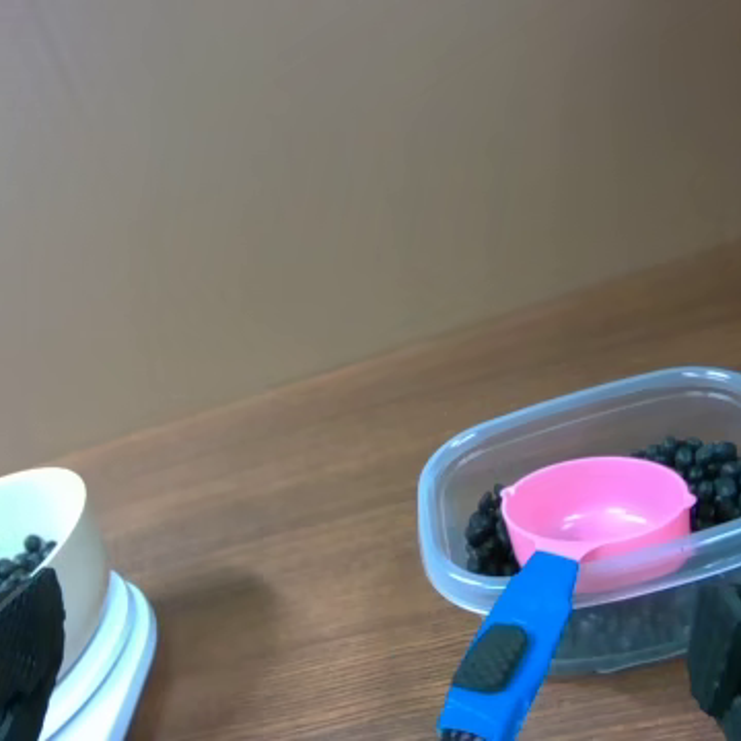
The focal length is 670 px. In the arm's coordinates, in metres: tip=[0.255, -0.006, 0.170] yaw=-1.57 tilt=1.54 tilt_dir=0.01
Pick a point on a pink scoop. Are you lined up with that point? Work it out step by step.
Pink scoop: pixel (593, 507)
Where the gripper would land if lowered straight down: below the image
Error right in the image ≈ 0.049 m
Error up in the image ≈ 0.171 m
Image right, in the arm's axes = (cos(yaw), sin(yaw)) = (cos(-1.57), sin(-1.57)) = (0.001, -1.000)
Image up, in the arm's axes = (-sin(yaw), cos(yaw)) = (1.000, 0.001)
Move = error right × image right + error up × image up = 0.049 × (0.001, -1.000) + 0.171 × (1.000, 0.001) = (0.171, -0.049) m
Goal = tip + move = (0.255, -0.006) + (0.171, -0.049) = (0.426, -0.055) m
Length of the move = √(0.171² + (-0.049)²) = 0.178 m
Lined up (within 0.02 m)? 0.178 ≥ 0.02, so no
